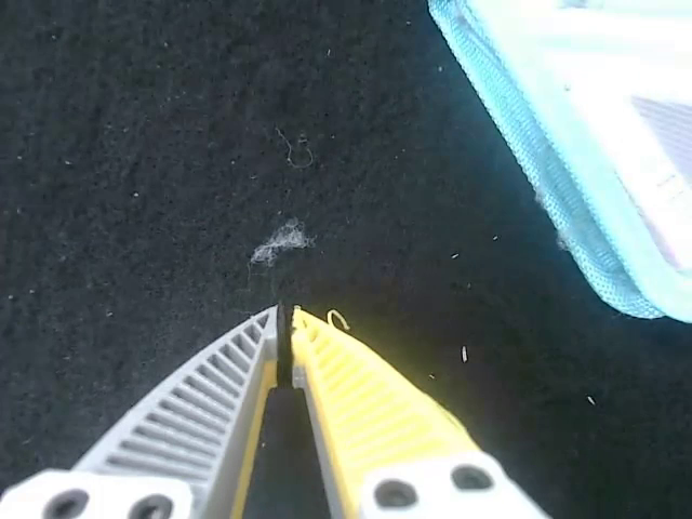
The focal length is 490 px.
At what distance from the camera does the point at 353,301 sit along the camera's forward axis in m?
0.179

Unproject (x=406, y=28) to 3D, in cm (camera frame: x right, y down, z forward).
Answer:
(2.8, -8.9, 19.5)

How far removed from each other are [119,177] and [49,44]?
60 millimetres

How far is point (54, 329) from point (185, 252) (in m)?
0.052

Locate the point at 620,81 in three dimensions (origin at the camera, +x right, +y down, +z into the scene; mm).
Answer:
(101, -61, 175)

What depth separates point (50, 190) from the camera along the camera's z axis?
0.589 feet

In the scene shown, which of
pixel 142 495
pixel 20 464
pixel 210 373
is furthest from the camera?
pixel 20 464

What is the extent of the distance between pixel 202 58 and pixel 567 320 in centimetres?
16.8

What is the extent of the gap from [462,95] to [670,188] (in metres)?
0.080

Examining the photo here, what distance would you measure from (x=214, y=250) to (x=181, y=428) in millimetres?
93

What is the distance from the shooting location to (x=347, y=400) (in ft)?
0.343

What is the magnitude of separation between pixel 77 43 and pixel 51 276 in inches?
3.51

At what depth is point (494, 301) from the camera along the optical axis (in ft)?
0.593

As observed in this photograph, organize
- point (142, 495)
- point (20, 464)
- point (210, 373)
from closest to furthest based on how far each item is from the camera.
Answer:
point (142, 495) < point (210, 373) < point (20, 464)

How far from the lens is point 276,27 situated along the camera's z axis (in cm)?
19.2

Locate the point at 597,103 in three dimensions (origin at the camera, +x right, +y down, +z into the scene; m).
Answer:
(0.093, -0.053, 0.174)

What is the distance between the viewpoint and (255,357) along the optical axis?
0.121 m

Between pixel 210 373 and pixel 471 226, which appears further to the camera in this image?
pixel 471 226

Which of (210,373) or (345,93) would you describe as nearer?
(210,373)

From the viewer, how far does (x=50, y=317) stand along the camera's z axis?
17.3 cm

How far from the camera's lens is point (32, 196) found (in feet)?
0.584

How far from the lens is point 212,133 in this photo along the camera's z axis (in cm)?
18.6

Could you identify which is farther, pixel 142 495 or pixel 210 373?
pixel 210 373
